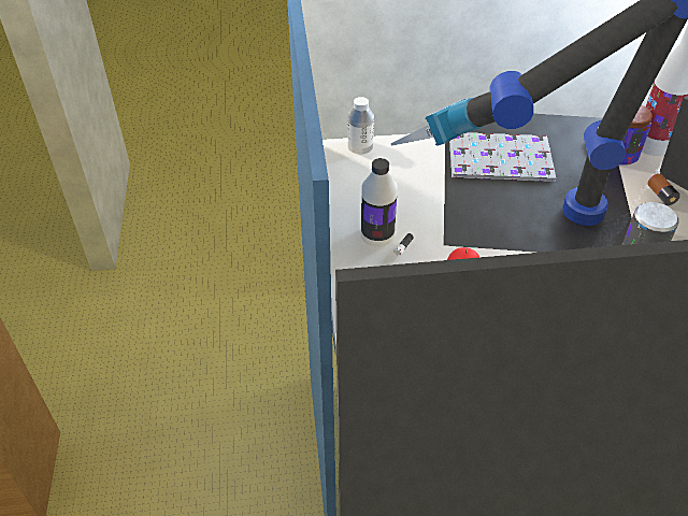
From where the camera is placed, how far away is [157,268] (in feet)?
8.297

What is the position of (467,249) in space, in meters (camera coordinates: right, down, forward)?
(0.210, -0.014, 1.251)

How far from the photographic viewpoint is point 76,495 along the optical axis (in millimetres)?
1956

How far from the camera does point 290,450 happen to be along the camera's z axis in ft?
6.694

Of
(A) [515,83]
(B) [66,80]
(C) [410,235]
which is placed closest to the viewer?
(A) [515,83]

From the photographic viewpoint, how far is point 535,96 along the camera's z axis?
1.096 m

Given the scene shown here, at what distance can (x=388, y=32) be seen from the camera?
5.874 ft

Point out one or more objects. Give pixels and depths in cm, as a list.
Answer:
- book [501,157]: 151.7 cm
- battery [663,189]: 141.7 cm
- bottle [360,127]: 149.3 cm

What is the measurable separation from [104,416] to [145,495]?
28.8cm

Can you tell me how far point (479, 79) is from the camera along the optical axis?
191.3 cm

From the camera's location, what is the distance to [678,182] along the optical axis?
146.2 centimetres

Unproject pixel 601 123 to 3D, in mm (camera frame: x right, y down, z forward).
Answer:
(446, -234, 1265)

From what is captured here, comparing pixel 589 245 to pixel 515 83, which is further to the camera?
pixel 589 245

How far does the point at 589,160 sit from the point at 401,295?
1.966 ft

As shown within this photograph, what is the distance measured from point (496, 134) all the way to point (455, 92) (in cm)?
40.3

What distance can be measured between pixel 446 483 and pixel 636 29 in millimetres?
789

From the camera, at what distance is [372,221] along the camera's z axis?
1.308m

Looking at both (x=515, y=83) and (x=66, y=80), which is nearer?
(x=515, y=83)
